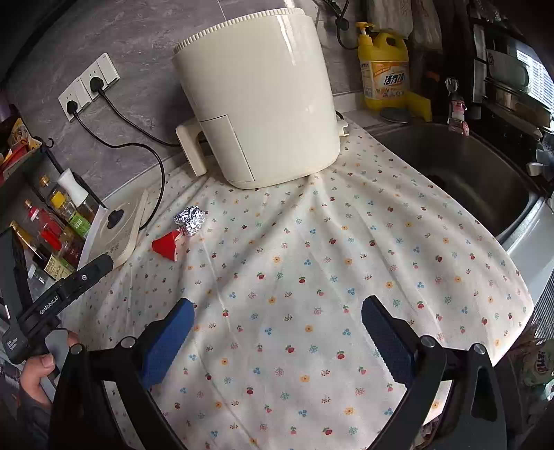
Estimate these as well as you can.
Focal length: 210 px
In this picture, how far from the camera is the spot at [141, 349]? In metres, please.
about 0.07 metres
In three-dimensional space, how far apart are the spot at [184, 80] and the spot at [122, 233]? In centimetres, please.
about 30 centimetres
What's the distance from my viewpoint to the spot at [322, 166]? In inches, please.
about 12 inches
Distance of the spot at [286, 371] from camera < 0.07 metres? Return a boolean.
false
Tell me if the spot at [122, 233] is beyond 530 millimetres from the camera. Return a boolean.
false
